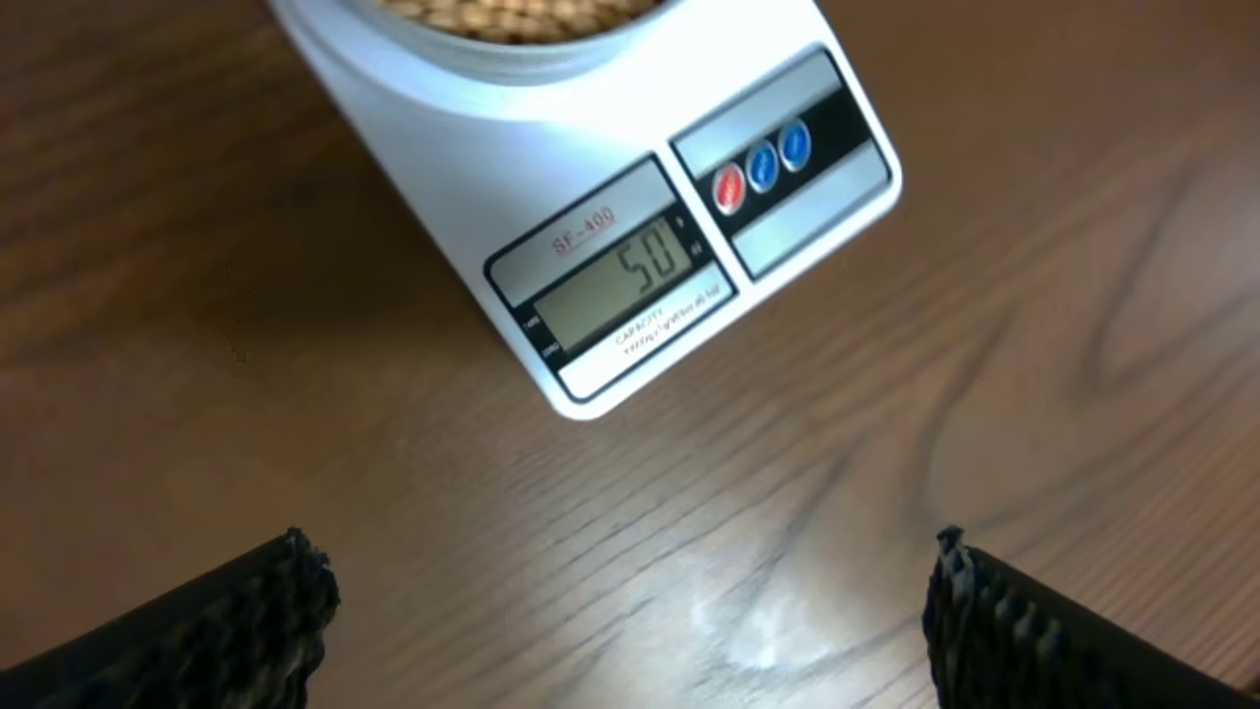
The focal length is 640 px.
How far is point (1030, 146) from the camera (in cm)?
25.9
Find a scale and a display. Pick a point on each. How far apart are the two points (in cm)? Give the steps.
Scale: at (632, 190), depth ≈ 20.7 cm
Display: at (644, 262), depth ≈ 21.0 cm
Gap across the image ≈ 2.4 cm
Depth gap = 21.0 - 20.7 = 0.3 cm
Straight-line distance = √(gap across the image² + depth gap²) = √(2.4² + 0.3²) = 2.4 cm
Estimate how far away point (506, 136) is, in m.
0.20
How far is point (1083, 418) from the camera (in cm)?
26.0
